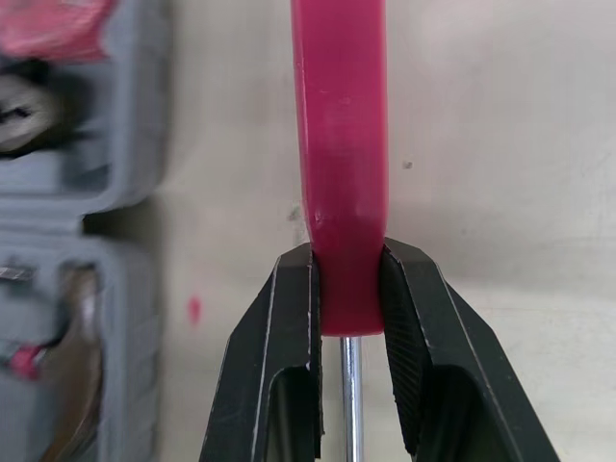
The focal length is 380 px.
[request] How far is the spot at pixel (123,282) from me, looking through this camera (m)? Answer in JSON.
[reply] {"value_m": 0.123}
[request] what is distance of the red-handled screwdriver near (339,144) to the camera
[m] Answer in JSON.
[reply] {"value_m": 0.086}
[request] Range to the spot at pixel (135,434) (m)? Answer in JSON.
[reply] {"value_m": 0.126}
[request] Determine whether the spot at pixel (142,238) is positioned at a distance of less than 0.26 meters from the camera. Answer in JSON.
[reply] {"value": true}
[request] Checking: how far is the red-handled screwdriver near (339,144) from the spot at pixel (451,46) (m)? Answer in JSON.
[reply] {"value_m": 0.050}
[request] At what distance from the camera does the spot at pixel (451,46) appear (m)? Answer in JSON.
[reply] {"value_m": 0.105}
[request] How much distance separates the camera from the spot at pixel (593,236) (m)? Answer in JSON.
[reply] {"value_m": 0.100}
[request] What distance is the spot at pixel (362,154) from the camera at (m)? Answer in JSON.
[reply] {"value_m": 0.087}
